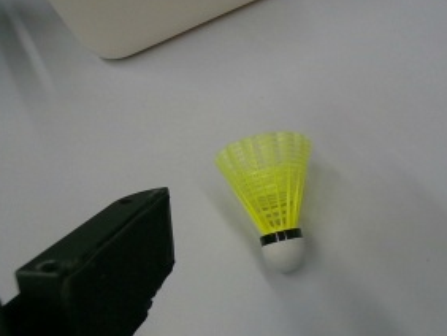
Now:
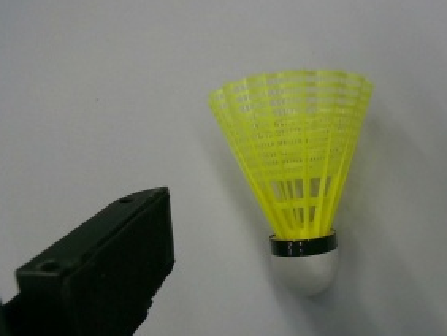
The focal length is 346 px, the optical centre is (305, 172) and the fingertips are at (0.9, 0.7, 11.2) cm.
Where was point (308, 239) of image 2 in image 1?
[284, 230]
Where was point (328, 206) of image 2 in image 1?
[294, 209]
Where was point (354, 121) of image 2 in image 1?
[301, 159]
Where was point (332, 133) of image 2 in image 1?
[289, 166]
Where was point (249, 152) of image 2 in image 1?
[243, 183]
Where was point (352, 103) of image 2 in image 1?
[298, 149]
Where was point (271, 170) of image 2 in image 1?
[257, 191]
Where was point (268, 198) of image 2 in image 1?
[257, 210]
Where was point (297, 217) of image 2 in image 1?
[275, 219]
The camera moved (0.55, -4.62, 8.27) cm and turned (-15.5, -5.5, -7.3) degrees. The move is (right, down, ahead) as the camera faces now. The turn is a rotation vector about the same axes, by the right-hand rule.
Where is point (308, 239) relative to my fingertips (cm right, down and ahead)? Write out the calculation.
Match in image 1: (284, 230)
Lens distortion: small
Corrected for the turn = (284, 230) rotated by (15.5, 5.5, 7.3) degrees = (316, 135)
Shift in y = 135 - 239 = -104 px
Pixels from centre = 135 - 172 = -37 px
Depth = (focal length * move down - pixels from centre * move ahead) / shift = (346 * (-4.62) - (-37) * 8.27) / (-104) = (-1598.52 - (-305.99)) / (-104) = -1292.53 / (-104) = 12.4 cm
Right of the camera = (x - centre x) * depth / focal length = (308 - 305) * 12.4 / 346 = 0.1 cm
Down from the camera = (y - centre y) * depth / focal length = (239 - 172) * 12.4 / 346 = 2.4 cm
From the fingertips = (right, down, depth) - fingertips = (0.1, 2.4, 12.4) - (0.9, 0.7, 11.2) = (-0.8, 1.7, 1.2) cm
Between the fingers? no
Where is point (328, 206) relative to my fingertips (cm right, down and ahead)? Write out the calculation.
Match in image 1: (294, 209)
Lens distortion: small
Corrected for the turn = (294, 209) rotated by (15.5, 5.5, 7.3) degrees = (329, 115)
Shift in y = 115 - 206 = -91 px
Pixels from centre = 115 - 172 = -57 px
Depth = (focal length * move down - pixels from centre * move ahead) / shift = (346 * (-4.62) - (-57) * 8.27) / (-91) = (-1598.52 - (-471.39)) / (-91) = -1127.13 / (-91) = 12.4 cm
Right of the camera = (x - centre x) * depth / focal length = (328 - 305) * 12.4 / 346 = 0.8 cm
Down from the camera = (y - centre y) * depth / focal length = (206 - 172) * 12.4 / 346 = 1.2 cm
From the fingertips = (right, down, depth) - fingertips = (0.8, 1.2, 12.4) - (0.9, 0.7, 11.2) = (-0.1, 0.5, 1.2) cm
Between the fingers? maybe
